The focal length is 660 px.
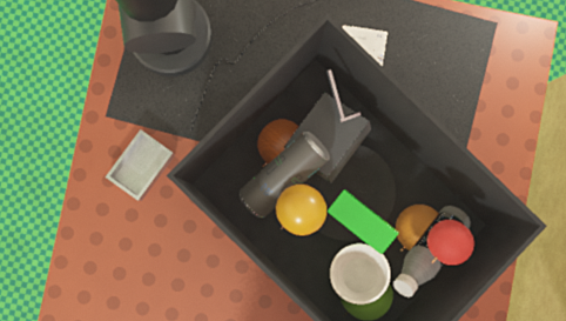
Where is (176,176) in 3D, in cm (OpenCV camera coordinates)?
(-14.2, 2.2, 88.4)

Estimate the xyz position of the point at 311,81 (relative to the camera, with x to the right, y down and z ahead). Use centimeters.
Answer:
(4.7, -12.9, 108.8)

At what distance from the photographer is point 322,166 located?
3.088ft

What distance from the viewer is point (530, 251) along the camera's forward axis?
4.633 ft

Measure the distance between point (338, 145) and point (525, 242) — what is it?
11.15 inches

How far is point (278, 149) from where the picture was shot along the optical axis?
0.997 meters

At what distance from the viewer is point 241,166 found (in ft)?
3.519

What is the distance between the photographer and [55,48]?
5.918 ft

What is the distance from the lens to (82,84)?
1797 mm

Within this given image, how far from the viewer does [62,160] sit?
177.8 cm

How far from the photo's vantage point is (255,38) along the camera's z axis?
1092 mm

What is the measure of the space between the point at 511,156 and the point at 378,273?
0.316m

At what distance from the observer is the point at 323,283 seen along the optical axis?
3.474 ft

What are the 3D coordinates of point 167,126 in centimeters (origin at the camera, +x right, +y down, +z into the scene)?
(-18.9, -5.5, 107.9)
